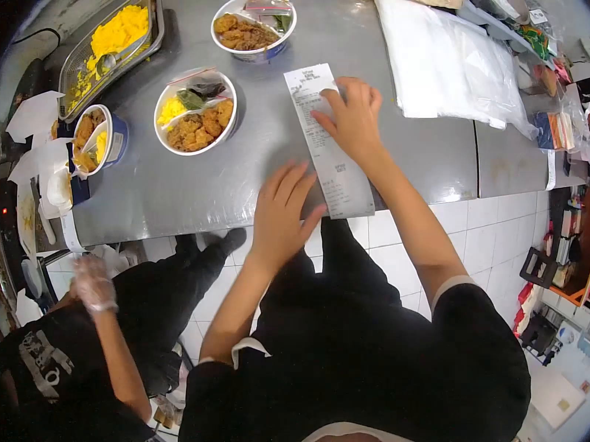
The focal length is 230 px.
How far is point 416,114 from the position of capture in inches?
12.92

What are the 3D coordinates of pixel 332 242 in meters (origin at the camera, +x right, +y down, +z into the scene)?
(0.137, 0.078, 0.820)

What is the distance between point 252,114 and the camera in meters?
0.339

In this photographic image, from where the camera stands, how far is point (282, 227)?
295 mm

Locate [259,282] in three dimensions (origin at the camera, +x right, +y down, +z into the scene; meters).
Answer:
(-0.049, 0.085, 0.301)

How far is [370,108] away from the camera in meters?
0.299

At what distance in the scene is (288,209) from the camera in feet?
0.969

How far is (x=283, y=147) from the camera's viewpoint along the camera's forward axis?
1.166 feet

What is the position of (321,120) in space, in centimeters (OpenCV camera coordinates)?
(4.0, -16.0, 33.3)

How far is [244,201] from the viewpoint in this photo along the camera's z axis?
14.46 inches

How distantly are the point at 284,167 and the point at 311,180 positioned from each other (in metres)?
0.043

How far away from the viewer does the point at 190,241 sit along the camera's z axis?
117.3 cm

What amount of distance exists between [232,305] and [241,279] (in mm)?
45

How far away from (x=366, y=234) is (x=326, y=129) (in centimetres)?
104.9

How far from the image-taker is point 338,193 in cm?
36.1
